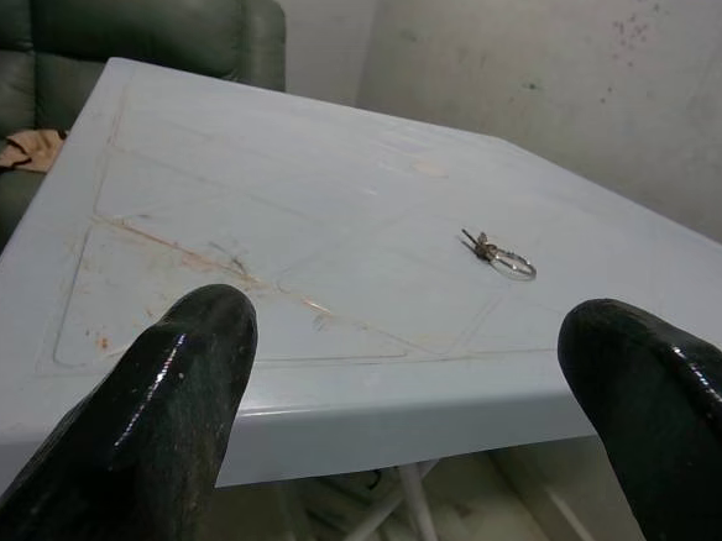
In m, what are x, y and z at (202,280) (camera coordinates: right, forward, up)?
(-0.086, 0.274, -0.006)

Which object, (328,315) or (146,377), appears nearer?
(146,377)

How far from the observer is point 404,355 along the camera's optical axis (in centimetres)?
25.8

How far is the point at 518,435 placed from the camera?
0.837 ft

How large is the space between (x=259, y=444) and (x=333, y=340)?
0.070 m

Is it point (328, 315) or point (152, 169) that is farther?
point (152, 169)

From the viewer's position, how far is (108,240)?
290 mm

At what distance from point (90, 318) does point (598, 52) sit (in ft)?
3.453

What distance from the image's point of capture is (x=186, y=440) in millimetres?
69

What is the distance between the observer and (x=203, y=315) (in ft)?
0.280

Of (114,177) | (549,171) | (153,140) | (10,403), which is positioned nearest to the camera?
(10,403)

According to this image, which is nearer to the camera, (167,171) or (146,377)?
(146,377)

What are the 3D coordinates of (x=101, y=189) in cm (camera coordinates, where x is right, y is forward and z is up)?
(-18.0, 35.0, 5.6)

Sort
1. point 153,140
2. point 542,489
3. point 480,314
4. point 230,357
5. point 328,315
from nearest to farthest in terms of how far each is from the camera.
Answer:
1. point 230,357
2. point 328,315
3. point 480,314
4. point 153,140
5. point 542,489

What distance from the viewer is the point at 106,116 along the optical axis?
0.507 meters

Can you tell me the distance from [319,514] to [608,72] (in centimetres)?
100.7

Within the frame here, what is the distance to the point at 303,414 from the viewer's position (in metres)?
0.206

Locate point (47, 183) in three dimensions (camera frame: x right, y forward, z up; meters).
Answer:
(-0.210, 0.338, 0.058)

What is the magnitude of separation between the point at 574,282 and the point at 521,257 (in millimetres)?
47

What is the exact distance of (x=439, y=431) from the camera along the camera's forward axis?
23.5cm

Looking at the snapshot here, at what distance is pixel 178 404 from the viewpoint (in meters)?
0.067

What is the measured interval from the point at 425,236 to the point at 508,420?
0.647 ft

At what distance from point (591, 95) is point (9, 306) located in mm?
1047
